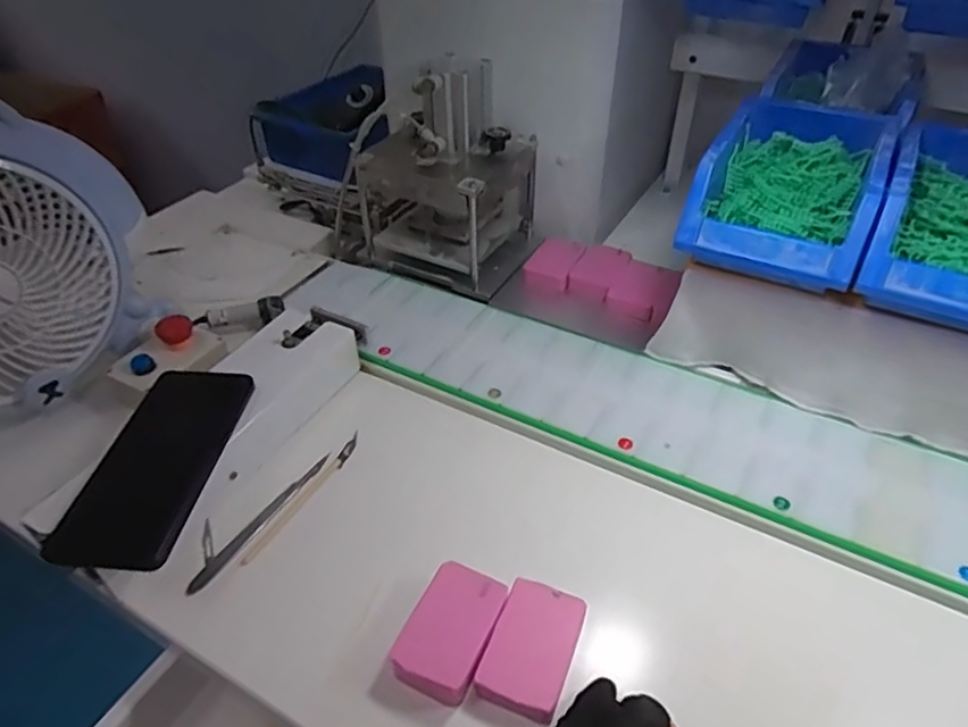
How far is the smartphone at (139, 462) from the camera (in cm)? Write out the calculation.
Opposite edges: (229, 373), (93, 567)
Actual size across the view ≈ 16.1 cm
Size in pixels = √((229 − 93)² + (567 − 373)²) = 237 px
Focal length ≈ 650 px
Distance from the camera = focal length × actual size ÷ size in pixels = 650 × 16.1 ÷ 237 = 44.2 cm
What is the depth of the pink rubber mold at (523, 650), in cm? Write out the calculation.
Opposite edges: (555, 588), (507, 709)
Actual size across the view ≈ 7.6 cm
Size in pixels = √((555 − 507)² + (709 − 588)²) = 130 px
Distance from the camera = focal length × actual size ÷ size in pixels = 650 × 7.6 ÷ 130 = 38.0 cm
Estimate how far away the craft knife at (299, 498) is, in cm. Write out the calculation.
Opposite edges: (358, 439), (240, 564)
Actual size across the view ≈ 12.5 cm
Size in pixels = √((358 − 240)² + (564 − 439)²) = 172 px
Distance from the camera = focal length × actual size ÷ size in pixels = 650 × 12.5 ÷ 172 = 47.2 cm
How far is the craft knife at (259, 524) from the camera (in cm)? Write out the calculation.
Opposite edges: (325, 455), (186, 595)
Actual size across the view ≈ 14.1 cm
Size in pixels = √((325 − 186)² + (595 − 455)²) = 197 px
Distance from the camera = focal length × actual size ÷ size in pixels = 650 × 14.1 ÷ 197 = 46.5 cm
